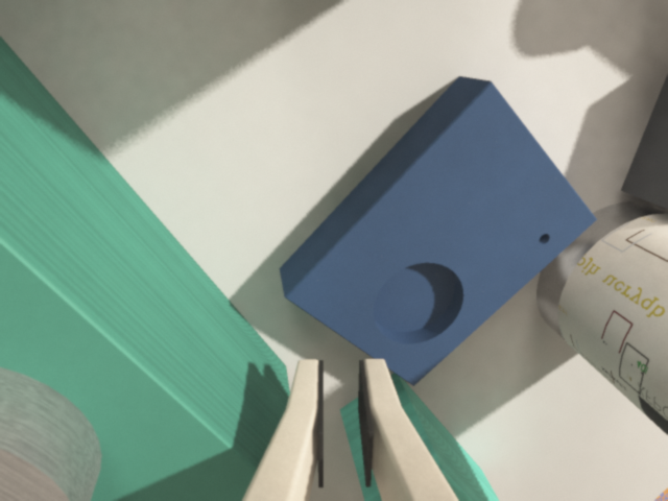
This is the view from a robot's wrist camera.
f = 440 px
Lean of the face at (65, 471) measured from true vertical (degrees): 0°
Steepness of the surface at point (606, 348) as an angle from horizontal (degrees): 90°
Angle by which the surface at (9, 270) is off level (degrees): 0°
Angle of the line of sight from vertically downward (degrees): 28°
